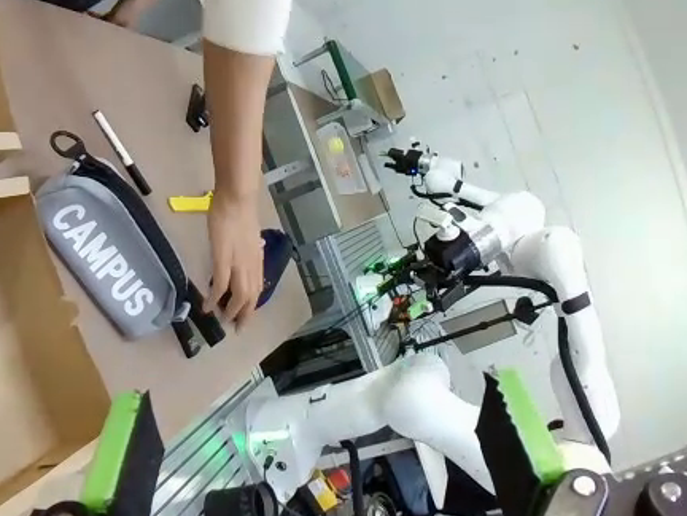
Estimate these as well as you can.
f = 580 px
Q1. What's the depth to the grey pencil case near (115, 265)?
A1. 61.3 cm

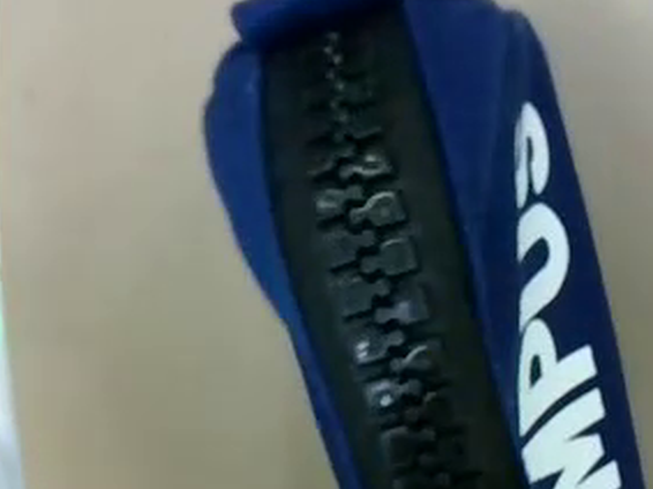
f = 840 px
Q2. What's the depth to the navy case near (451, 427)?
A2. 12.9 cm

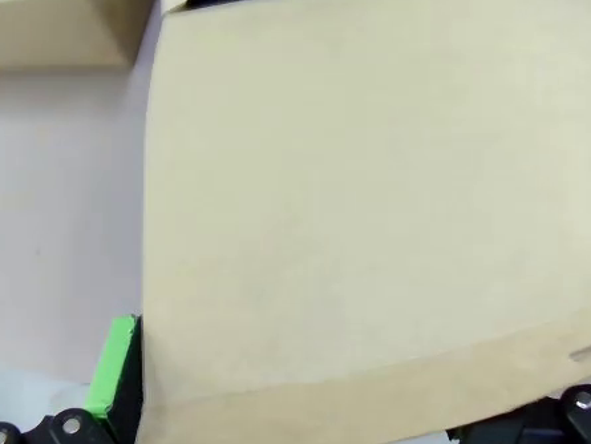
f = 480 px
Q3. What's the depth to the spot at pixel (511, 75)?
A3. 17.8 cm

